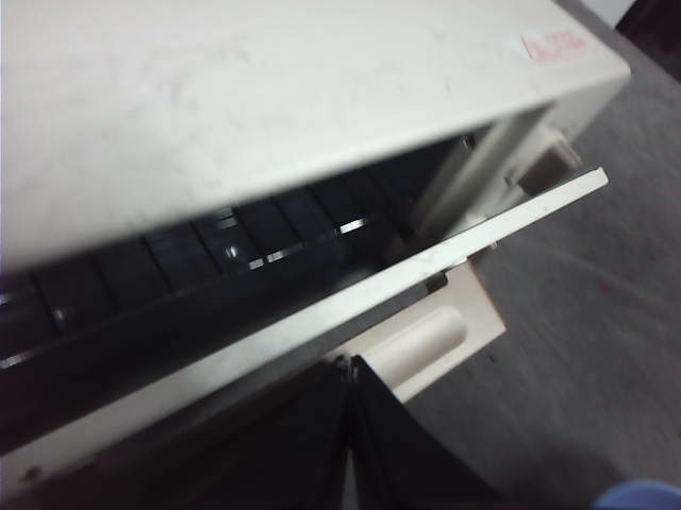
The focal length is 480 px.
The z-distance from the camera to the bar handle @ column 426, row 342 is 0.187 metres.
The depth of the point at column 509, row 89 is 0.168 metres.
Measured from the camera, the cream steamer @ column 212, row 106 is 0.121 metres away.
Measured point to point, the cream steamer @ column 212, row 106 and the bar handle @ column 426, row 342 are 0.116 metres apart.
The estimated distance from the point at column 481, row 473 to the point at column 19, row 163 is 0.301 metres.
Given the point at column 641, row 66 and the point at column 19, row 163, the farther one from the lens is the point at column 641, row 66.
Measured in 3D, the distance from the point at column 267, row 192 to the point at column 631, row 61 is 0.743 metres.
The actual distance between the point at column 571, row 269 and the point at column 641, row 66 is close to 0.433 metres.
